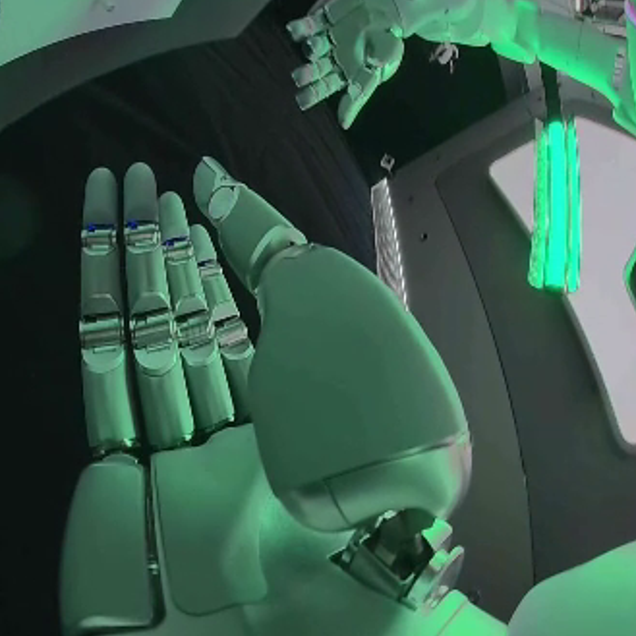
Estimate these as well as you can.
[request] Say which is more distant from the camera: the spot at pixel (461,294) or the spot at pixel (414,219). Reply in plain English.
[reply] The spot at pixel (414,219) is further away.
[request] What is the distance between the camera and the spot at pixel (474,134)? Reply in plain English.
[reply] 224 centimetres.
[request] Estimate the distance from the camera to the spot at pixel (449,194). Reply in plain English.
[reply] About 213 centimetres from the camera.
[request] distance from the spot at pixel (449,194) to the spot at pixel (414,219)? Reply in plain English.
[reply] approx 39 centimetres
